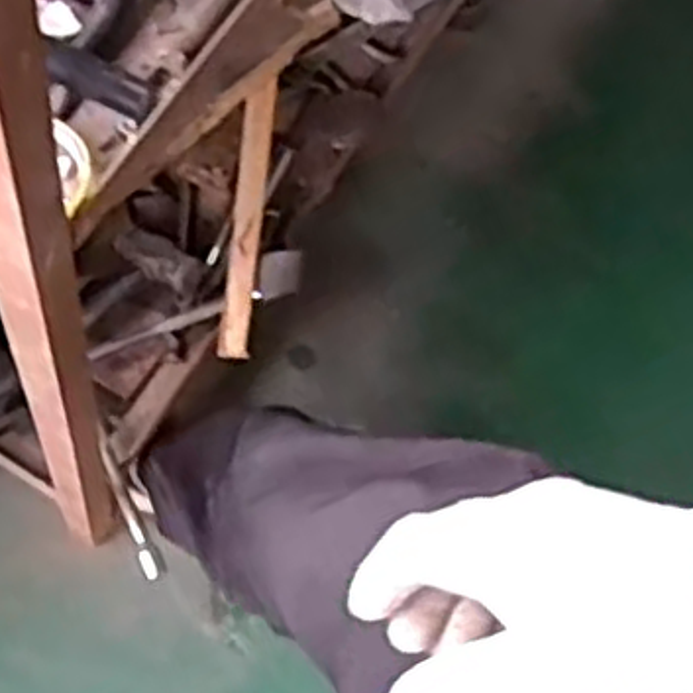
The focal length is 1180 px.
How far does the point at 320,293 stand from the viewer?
4.877ft

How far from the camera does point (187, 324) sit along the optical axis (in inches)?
53.49

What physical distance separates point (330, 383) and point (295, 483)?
61.2 centimetres

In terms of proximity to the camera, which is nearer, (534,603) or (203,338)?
(534,603)

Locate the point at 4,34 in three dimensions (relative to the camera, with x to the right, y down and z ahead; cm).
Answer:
(-14.5, -13.2, 49.5)

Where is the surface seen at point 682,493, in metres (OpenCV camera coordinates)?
(0.432, 0.190, 1.551)

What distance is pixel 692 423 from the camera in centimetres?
156.9

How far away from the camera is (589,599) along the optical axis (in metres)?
0.44

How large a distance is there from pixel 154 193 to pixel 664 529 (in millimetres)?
1045

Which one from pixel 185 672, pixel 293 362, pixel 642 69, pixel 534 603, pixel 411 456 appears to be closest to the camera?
pixel 534 603

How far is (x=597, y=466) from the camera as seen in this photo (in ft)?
5.15

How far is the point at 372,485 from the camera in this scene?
77.3cm

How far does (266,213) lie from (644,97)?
0.64 meters

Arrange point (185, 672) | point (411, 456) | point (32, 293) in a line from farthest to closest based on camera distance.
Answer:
1. point (185, 672)
2. point (411, 456)
3. point (32, 293)

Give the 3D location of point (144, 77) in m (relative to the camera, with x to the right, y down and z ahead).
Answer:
(-0.134, -0.178, 0.776)

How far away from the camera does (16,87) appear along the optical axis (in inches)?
20.88

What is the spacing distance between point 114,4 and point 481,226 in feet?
2.88

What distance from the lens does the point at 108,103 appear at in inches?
29.83

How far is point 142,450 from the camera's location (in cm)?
132.3

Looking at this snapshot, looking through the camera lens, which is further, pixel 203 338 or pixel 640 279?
pixel 640 279

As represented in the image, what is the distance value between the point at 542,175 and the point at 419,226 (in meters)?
0.20

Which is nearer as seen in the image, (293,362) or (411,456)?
(411,456)

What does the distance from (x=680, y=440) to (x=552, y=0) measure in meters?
0.65
